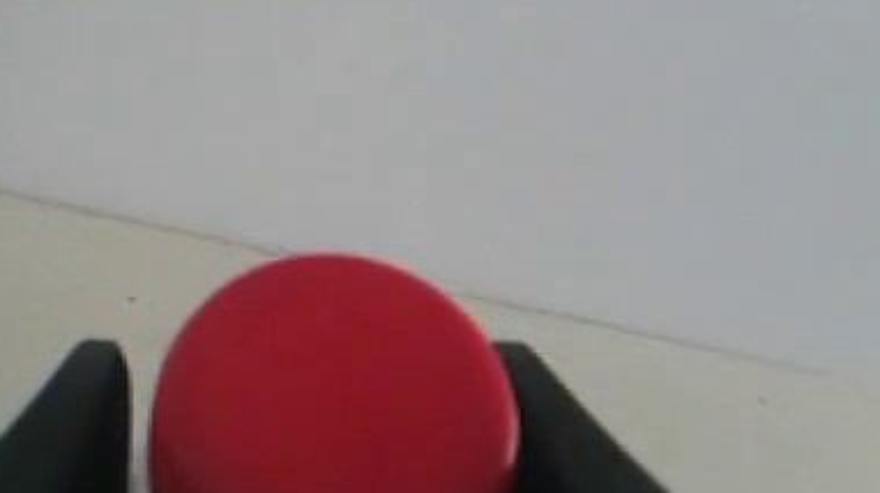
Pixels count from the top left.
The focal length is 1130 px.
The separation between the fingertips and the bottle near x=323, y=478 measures 3.2 centimetres.
